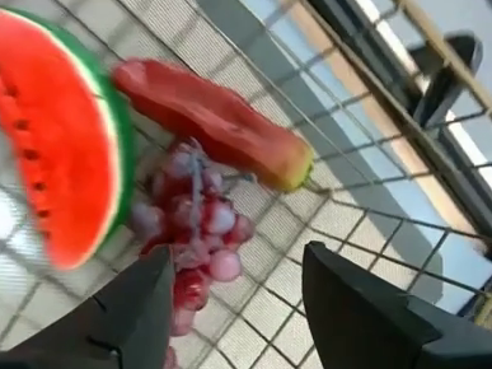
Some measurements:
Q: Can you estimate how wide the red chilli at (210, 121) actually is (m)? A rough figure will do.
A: 0.04 meters.
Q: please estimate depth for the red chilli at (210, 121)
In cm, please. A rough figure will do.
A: 23 centimeters.
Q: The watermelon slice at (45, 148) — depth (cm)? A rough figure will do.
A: 22 centimeters.
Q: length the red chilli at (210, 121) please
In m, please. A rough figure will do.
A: 0.12 meters.
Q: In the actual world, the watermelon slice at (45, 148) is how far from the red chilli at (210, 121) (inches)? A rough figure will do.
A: 4 inches.
